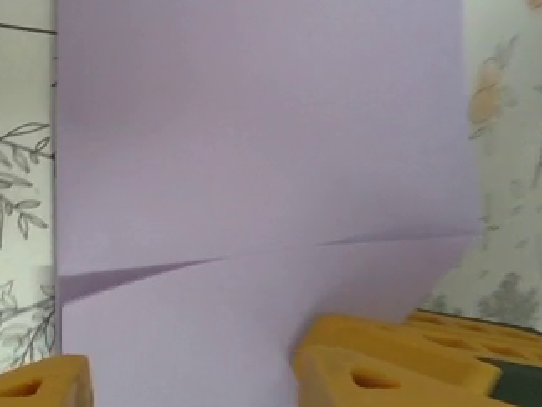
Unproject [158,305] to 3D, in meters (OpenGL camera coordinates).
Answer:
(-0.025, -0.022, -0.145)

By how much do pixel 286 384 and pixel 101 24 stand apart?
0.107 meters

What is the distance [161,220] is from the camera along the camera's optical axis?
0.459 ft

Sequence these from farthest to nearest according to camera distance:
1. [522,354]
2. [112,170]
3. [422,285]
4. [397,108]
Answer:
[422,285], [397,108], [522,354], [112,170]

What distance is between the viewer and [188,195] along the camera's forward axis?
143 millimetres

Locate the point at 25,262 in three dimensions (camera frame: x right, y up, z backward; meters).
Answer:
(-0.047, -0.011, -0.123)

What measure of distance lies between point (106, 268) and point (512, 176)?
15.0 centimetres

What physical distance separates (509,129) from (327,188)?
0.083m

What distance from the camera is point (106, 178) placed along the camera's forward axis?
5.07 inches

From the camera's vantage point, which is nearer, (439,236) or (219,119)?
(219,119)

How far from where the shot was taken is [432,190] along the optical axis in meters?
0.201

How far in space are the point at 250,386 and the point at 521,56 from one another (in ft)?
0.430

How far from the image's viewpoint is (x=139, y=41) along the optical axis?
12.4 cm

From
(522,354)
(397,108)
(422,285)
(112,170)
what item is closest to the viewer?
(112,170)

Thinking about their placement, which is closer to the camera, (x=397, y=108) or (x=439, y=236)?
(x=397, y=108)

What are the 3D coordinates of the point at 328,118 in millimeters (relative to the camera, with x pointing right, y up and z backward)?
(14, 21, -163)

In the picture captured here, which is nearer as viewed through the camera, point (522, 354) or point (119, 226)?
point (119, 226)

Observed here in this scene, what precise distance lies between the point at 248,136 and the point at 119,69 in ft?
0.118

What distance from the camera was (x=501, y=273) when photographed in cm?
24.4

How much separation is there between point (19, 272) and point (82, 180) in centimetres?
2.1

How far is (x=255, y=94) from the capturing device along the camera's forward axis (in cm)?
14.6

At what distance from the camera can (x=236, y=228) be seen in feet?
0.503

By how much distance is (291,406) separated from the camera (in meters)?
0.183
